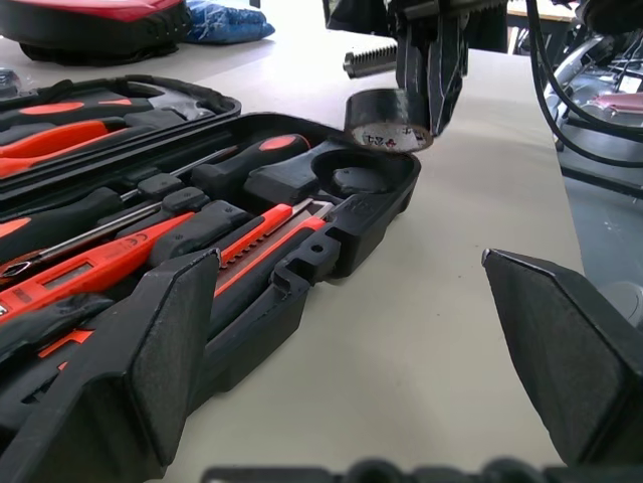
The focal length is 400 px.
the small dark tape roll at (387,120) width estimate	0.041 m
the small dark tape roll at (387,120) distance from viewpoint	0.196 m
